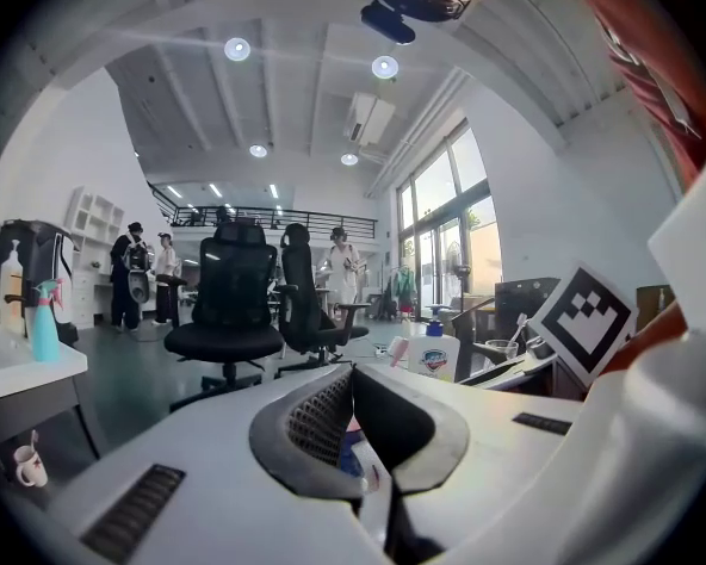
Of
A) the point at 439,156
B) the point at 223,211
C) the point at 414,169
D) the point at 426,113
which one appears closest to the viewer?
the point at 426,113

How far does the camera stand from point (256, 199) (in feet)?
21.540

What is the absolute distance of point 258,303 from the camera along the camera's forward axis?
3.598 ft

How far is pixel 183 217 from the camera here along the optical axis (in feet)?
16.613

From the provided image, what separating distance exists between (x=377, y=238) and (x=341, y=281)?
15.699 feet

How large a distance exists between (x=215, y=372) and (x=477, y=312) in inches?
127.92

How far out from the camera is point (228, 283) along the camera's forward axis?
3.338 feet

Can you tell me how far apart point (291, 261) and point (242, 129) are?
7.129 meters

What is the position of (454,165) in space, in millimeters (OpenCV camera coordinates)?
(2380, -2700, 3420)

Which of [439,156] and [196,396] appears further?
[439,156]

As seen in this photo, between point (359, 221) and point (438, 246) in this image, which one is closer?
point (438, 246)

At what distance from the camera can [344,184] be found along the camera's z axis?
6607 millimetres

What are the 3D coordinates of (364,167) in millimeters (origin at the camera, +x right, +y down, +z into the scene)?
(467, -4547, 6395)

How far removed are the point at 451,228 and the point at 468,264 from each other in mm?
976

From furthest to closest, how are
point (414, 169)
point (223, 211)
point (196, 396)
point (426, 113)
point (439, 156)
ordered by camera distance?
point (223, 211) > point (414, 169) > point (439, 156) > point (426, 113) > point (196, 396)

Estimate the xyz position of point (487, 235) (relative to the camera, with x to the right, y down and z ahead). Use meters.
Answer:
(2.504, -0.859, 2.880)

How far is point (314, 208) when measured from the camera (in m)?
6.369

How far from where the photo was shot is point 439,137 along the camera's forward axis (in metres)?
3.607

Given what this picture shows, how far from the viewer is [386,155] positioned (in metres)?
5.260

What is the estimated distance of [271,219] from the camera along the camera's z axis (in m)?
6.126

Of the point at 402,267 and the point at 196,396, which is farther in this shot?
the point at 402,267

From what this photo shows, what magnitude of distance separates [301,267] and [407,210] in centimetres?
547.9

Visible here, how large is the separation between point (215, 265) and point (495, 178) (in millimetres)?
3757
